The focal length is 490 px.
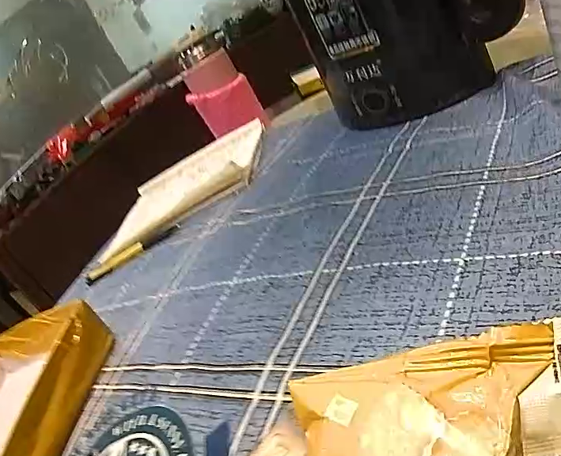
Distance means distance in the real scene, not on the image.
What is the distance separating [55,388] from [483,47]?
0.426 meters

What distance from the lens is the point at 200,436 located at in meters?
0.222

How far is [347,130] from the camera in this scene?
0.456 m

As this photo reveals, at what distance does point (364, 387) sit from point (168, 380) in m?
0.199

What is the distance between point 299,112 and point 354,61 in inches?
8.20

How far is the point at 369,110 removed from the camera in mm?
417

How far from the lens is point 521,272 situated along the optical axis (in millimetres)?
198

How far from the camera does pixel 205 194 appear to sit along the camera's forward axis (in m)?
0.475

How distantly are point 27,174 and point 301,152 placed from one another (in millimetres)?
1272

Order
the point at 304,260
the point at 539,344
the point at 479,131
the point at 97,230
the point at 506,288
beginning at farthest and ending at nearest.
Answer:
1. the point at 97,230
2. the point at 479,131
3. the point at 304,260
4. the point at 506,288
5. the point at 539,344

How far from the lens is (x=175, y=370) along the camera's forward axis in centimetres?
28.0

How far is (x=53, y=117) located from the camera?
5.196ft

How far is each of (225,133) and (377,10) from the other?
1.181ft

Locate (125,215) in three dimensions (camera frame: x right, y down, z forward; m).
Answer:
(-0.462, -0.059, 1.407)

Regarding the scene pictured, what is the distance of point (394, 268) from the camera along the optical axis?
246 millimetres

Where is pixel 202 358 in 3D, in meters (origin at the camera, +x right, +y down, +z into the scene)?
(-0.047, 0.072, 0.274)

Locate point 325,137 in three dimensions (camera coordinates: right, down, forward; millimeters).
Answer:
(39, -87, 465)

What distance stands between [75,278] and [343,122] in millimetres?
1140

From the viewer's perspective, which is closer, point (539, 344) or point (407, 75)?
point (539, 344)

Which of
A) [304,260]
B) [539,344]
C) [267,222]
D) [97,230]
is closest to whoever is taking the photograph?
[539,344]

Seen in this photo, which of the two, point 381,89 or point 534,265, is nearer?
point 534,265

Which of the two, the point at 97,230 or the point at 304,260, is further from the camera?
the point at 97,230

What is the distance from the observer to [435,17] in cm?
36.4
